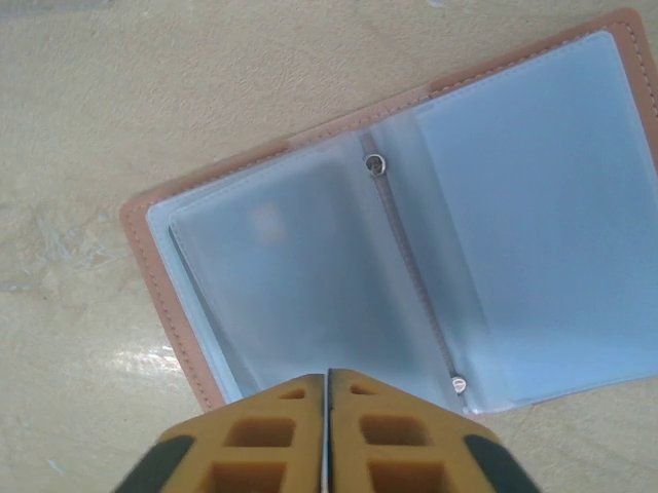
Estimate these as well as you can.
depth of point [638, 328] 0.11 m
Straight-line distance, point [68, 265] to the card holder at pixel [483, 205]? 0.13 m
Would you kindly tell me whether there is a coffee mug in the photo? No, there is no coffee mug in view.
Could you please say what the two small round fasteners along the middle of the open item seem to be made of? Shiny metal
From the camera, how far is the card holder at pixel [483, 205]? 0.11 m
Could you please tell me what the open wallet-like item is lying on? A beige, worn-looking surface
